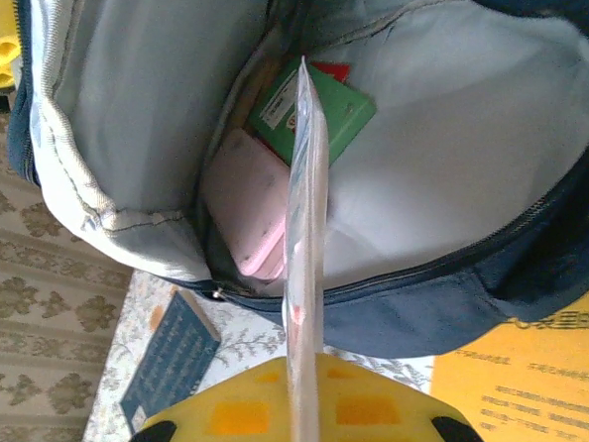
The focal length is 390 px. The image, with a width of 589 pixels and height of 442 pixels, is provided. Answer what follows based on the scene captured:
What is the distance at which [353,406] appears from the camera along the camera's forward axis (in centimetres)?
7.0

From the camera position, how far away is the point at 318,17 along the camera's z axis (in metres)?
0.429

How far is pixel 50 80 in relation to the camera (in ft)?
0.608

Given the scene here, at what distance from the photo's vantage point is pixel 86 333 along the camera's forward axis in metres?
0.712

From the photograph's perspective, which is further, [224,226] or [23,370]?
[23,370]

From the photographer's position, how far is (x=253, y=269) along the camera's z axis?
1.036 ft

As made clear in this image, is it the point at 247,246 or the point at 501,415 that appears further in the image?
the point at 247,246

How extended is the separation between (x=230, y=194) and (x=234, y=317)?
0.155m

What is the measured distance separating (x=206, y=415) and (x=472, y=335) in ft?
0.644

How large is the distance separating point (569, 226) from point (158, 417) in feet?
0.619

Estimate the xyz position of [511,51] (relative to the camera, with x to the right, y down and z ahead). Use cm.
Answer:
(15.7, -12.3, 27.9)

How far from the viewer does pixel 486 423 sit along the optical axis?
0.213 meters

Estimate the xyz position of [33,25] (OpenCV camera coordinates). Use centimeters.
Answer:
(-12.2, -9.1, 18.0)

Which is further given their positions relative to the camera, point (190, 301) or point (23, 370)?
point (23, 370)

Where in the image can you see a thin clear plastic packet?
(309, 238)

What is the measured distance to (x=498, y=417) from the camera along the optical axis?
0.210m

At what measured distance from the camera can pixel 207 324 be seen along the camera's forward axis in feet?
1.525

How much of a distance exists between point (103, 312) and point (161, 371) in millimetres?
314
